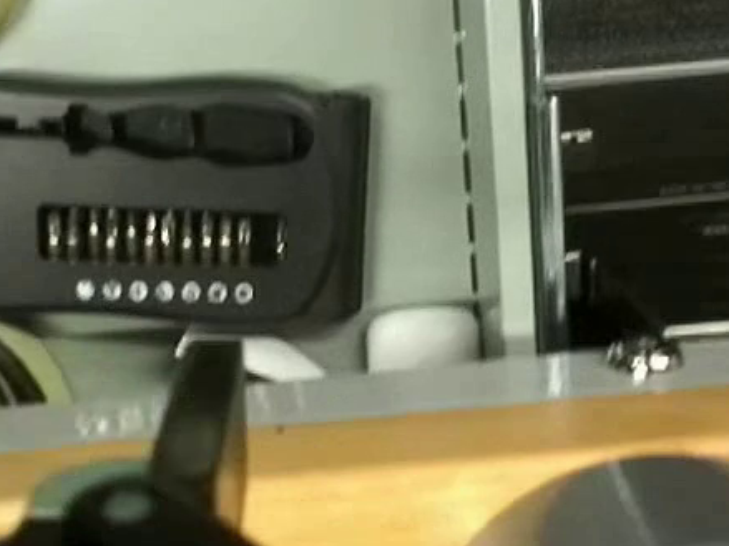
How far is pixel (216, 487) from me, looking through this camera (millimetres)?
126 mm.
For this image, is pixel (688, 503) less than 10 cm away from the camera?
No.
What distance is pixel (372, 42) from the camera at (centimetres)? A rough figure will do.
39 cm.
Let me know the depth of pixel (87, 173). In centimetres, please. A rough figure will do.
37 cm.
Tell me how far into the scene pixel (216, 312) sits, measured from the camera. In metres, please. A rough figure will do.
0.37 m.
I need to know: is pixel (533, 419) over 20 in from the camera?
No.
